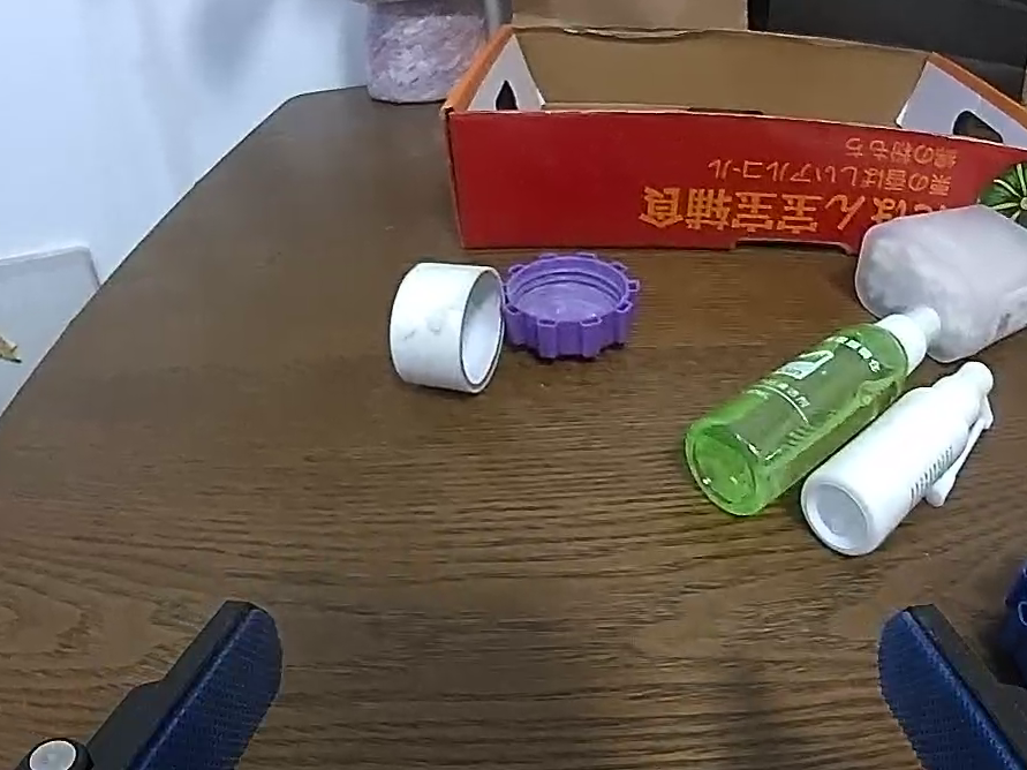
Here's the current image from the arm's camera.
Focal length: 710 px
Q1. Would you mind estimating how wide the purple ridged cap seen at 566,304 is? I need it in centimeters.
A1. 4.7 centimeters.

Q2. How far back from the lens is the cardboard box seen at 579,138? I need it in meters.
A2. 0.293 meters.

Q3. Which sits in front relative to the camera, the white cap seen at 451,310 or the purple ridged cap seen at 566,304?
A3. The white cap.

